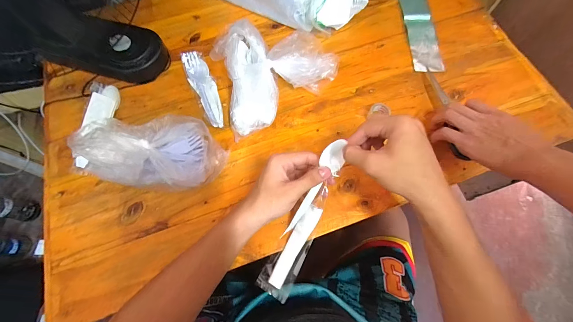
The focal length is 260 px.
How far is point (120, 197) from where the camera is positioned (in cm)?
41.1

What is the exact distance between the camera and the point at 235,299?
49.6cm

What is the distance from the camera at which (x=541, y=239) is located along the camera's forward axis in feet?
3.368

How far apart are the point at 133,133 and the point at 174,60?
18.6 centimetres

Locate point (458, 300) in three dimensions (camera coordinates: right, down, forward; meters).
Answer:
(0.183, 0.148, 0.278)

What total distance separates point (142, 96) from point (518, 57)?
0.703m

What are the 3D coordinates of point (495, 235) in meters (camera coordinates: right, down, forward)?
(0.853, 0.305, 1.066)

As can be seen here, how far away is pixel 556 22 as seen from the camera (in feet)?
2.053

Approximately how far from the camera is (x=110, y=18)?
1.477 feet

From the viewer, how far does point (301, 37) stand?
0.488 metres

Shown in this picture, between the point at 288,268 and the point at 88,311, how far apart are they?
10.85 inches

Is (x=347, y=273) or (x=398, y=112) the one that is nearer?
(x=398, y=112)

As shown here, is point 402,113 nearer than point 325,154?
No

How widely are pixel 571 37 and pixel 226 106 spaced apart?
810 mm

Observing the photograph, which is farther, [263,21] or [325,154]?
[263,21]

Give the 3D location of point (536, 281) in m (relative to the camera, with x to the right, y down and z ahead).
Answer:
(0.957, 0.463, 0.998)

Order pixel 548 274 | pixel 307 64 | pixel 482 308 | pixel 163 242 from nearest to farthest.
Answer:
pixel 482 308 < pixel 163 242 < pixel 307 64 < pixel 548 274

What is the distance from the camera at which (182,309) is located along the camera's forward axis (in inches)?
12.20

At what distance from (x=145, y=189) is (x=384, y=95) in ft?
1.427

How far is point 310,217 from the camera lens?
14.50 inches

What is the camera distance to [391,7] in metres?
0.538

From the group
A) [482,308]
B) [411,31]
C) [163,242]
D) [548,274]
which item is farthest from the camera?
[548,274]

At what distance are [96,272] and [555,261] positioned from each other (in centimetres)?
147.1
